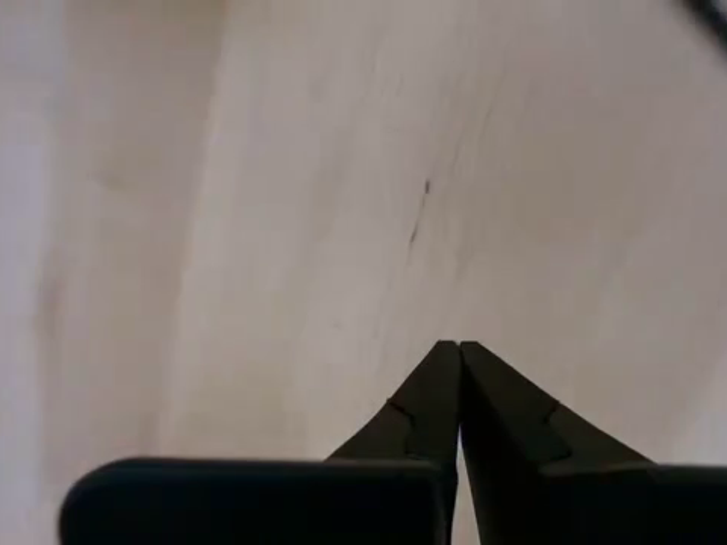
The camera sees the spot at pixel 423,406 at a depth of 3 in.
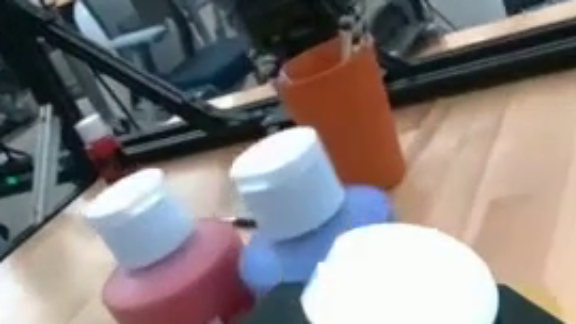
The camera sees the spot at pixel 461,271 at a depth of 4 in.
